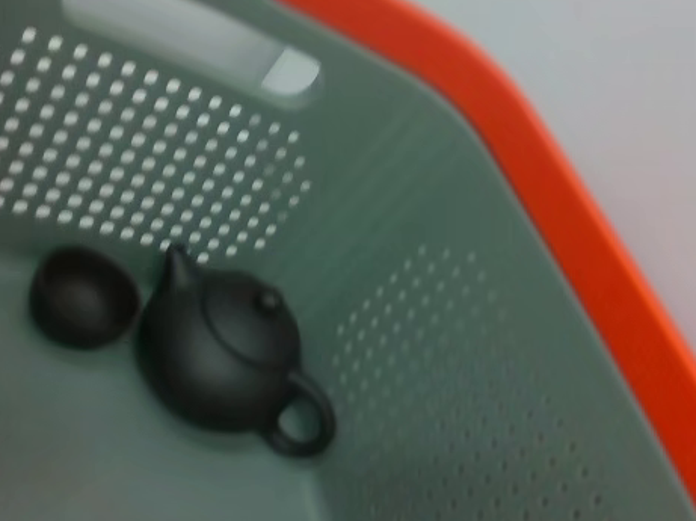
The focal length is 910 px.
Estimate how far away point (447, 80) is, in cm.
39.2
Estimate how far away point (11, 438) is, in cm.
35.2
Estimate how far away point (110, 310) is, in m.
0.40
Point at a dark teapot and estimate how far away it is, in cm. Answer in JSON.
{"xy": [219, 343], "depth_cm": 39.3}
